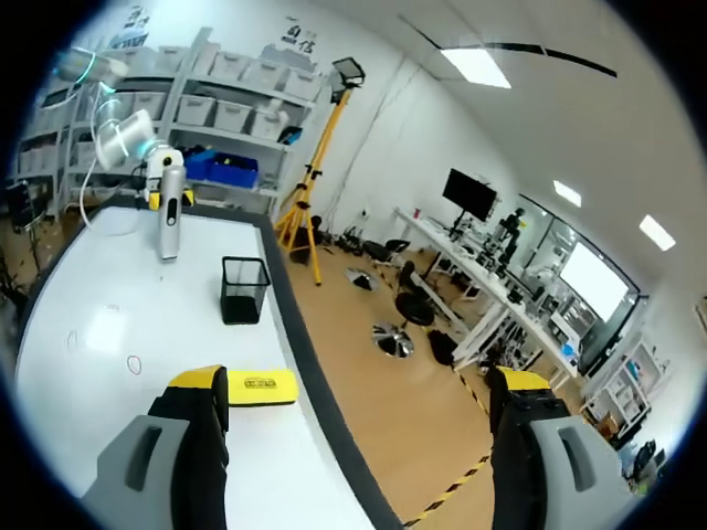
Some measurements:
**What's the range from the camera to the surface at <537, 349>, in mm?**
about 2256 mm

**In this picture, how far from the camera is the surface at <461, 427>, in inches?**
about 48 in

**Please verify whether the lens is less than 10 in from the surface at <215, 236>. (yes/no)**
no

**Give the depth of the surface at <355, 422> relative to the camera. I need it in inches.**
about 42 in

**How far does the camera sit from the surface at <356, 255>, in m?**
about 2.83 m

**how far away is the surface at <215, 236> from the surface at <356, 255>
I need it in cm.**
about 231 cm

